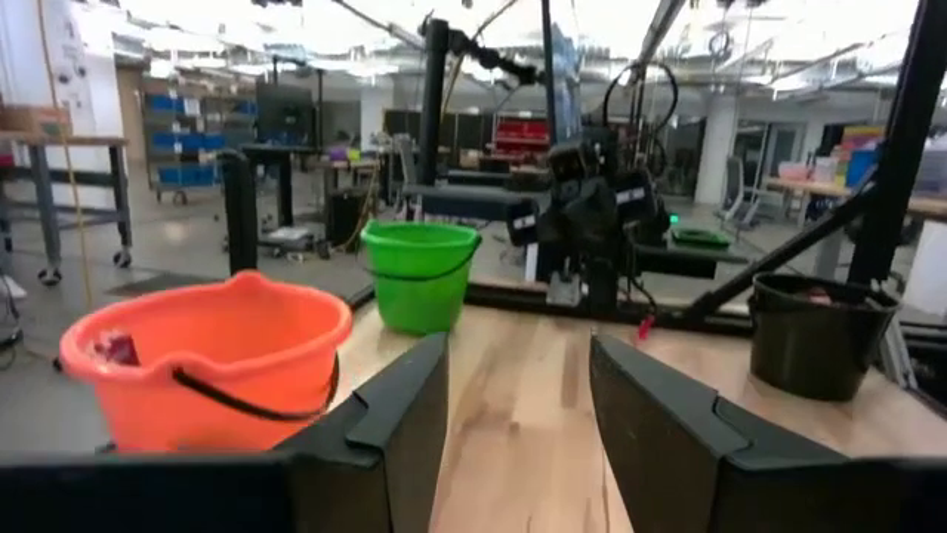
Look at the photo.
**Question:** fingertips to the orange bucket @ (228, 385) under 14 cm? Write 1 for yes and 0 for no.
**Answer:** 0

